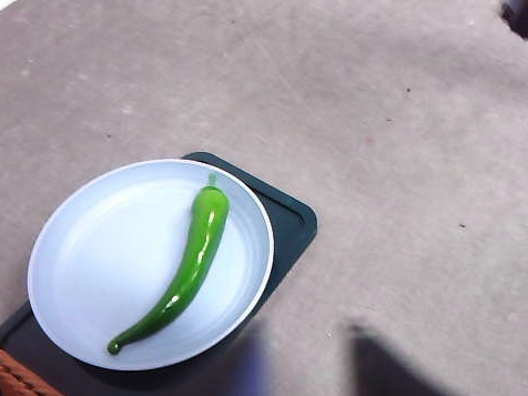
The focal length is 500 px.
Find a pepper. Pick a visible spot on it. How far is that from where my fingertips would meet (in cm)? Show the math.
Where the fingertips would meet: at (305, 335), depth ≈ 13.3 cm
Pepper: at (189, 266), depth ≈ 42.8 cm
Forward = object depth - fingertip depth = 42.8 - 13.3 = 29.5 cm
Right of the fingertips ≈ -9.9 cm
Down from the fingertips ≈ 0.1 cm
Straight-line distance = √(forward² + right² + down²) = √(29.5² + (-9.9)² + 0.1²) = 31.1 cm
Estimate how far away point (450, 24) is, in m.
0.61
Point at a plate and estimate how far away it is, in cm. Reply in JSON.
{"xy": [87, 266], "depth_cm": 44.2}
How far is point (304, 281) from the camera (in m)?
0.43
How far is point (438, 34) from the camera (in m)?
0.60
